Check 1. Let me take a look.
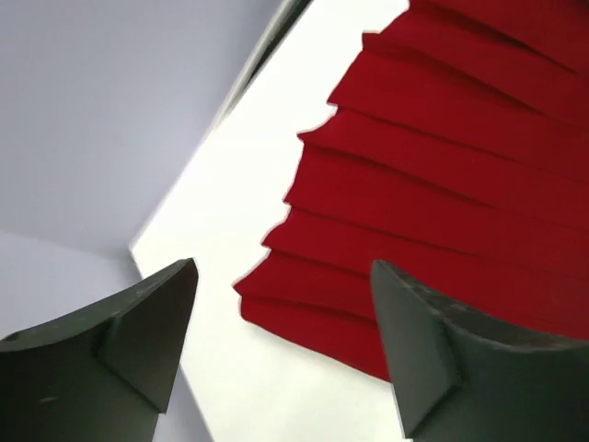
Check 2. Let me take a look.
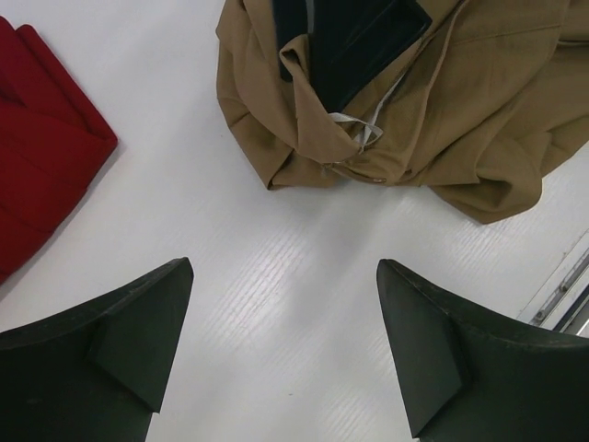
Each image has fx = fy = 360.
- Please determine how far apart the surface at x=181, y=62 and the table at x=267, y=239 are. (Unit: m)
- Somewhere around 0.207 m.
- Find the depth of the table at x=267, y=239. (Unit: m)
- It's 0.340 m away.
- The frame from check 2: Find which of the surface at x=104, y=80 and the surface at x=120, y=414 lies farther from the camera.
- The surface at x=104, y=80 is further away.
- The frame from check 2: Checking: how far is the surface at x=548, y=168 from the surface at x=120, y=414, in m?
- ~0.365 m
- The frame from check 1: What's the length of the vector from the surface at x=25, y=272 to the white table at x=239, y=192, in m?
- They're about 0.329 m apart.
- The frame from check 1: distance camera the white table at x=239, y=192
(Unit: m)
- I'd say 0.533 m.
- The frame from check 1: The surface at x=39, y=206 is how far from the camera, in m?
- 0.610 m, roughly.
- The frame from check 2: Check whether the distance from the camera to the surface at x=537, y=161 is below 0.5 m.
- Yes.
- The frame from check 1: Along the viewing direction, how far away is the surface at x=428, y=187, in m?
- It's about 0.380 m away.
